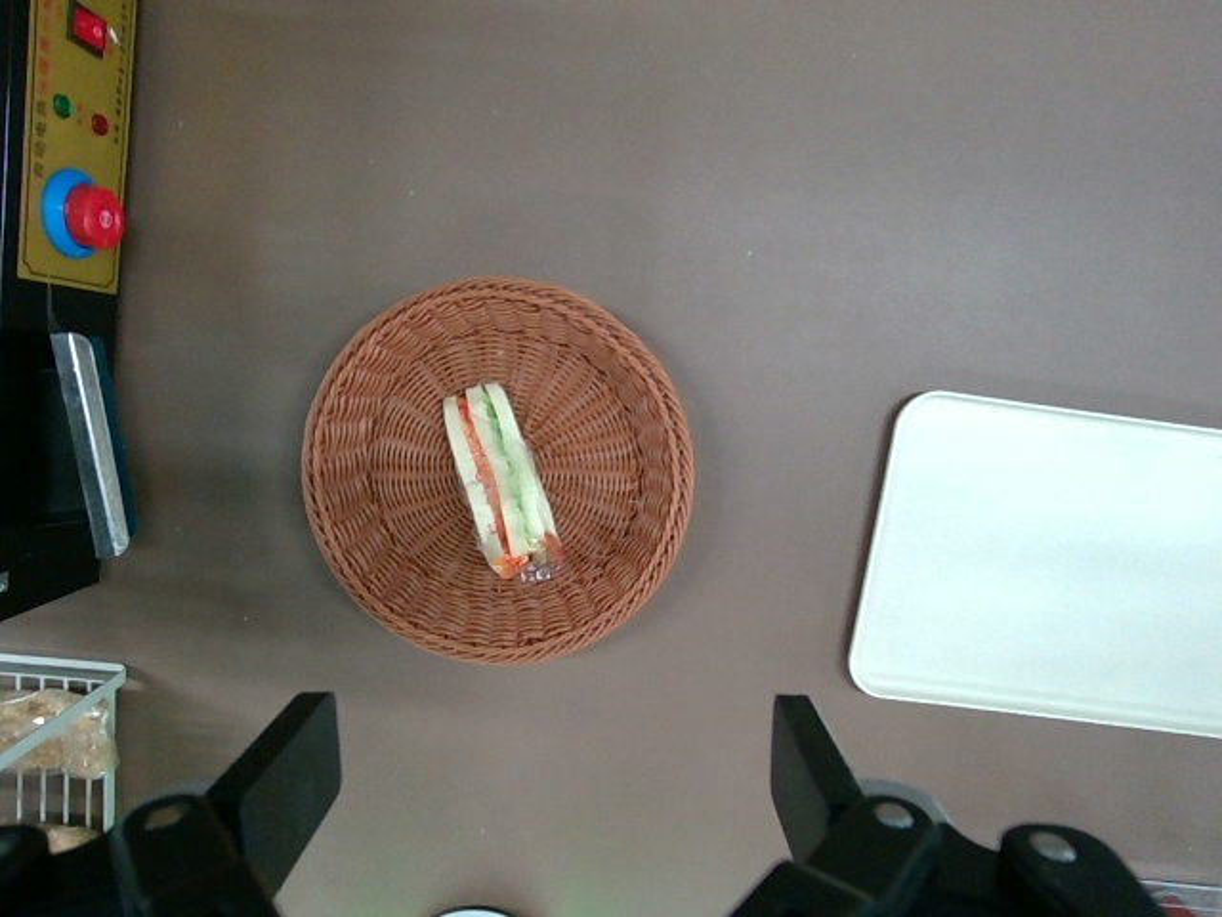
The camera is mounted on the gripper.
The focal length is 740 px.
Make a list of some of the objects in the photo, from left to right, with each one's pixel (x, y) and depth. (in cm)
white wire basket: [33, 795]; 62.6 cm
packaged bread: [86, 749]; 60.1 cm
wrapped sandwich: [514, 522]; 51.1 cm
brown wicker basket: [606, 425]; 58.8 cm
white tray: [1024, 558]; 62.1 cm

